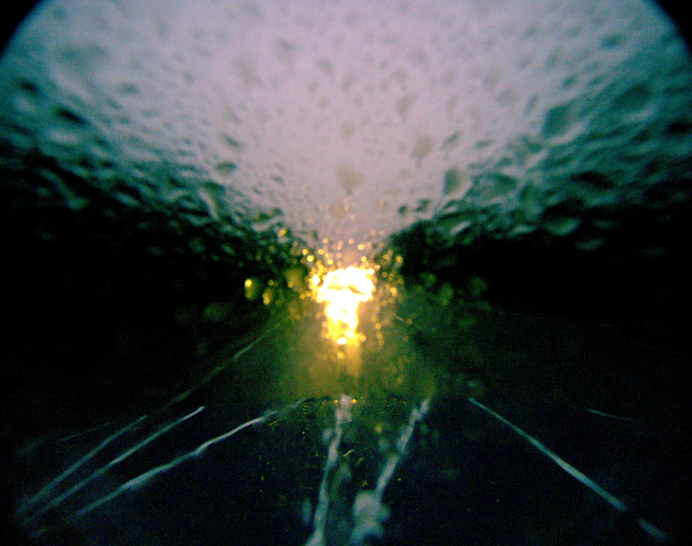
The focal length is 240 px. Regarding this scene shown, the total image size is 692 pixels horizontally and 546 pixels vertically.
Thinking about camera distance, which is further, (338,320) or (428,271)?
(428,271)

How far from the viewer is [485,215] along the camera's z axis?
972 inches

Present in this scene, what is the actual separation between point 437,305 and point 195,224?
42.3 ft

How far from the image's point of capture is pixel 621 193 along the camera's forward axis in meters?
11.7

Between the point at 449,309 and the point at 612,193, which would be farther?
the point at 612,193

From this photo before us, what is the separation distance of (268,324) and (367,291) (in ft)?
45.0

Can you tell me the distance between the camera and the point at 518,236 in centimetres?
1501

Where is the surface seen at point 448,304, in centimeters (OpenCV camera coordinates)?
(509, 143, 1220)

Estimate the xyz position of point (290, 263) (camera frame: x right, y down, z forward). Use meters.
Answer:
(-7.17, -1.61, 30.61)

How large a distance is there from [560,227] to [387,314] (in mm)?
10321

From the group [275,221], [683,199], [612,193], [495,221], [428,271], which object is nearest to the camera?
[683,199]

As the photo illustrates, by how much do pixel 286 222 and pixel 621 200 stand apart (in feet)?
217

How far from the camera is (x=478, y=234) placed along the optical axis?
25.9 m

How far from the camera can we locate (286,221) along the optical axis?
68703 mm

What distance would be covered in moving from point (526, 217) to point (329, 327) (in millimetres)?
13640

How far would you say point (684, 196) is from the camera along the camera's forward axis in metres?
8.52

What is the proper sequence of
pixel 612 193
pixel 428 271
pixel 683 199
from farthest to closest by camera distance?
pixel 428 271 → pixel 612 193 → pixel 683 199

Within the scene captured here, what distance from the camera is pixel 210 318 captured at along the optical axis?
12.6m

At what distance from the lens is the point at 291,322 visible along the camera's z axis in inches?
346

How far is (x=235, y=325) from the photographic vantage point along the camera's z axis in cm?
854

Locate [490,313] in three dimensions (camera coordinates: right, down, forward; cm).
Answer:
(563, 147, 957)

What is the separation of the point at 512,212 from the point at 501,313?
61.8ft

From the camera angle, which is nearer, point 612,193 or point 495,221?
point 612,193
